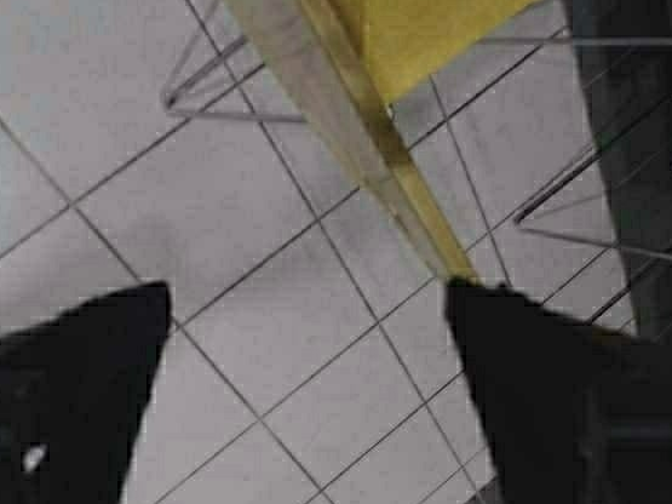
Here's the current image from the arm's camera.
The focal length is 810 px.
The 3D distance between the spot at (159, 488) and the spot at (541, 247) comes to 71.9 cm.
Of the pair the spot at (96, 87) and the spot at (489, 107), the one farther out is the spot at (489, 107).
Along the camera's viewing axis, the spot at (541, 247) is 134.3 cm out.
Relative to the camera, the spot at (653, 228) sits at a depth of 155.3 cm.
